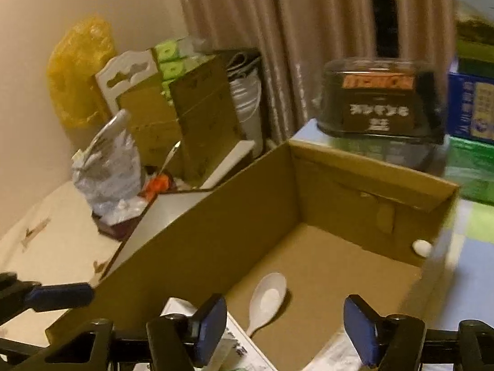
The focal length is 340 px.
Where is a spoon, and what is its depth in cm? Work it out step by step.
Pixel: (268, 301)
Endpoints: (250, 298), (279, 311)
Apparent size = sqrt((279 - 250)**2 + (311 - 298)**2) = 32 px
Actual size ~ 3.6 cm
Distance from the camera = focal length * actual size / apparent size = 340 * 3.6 / 32 = 38.2 cm
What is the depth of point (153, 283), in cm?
30.4
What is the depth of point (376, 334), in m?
0.093
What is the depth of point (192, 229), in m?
0.328
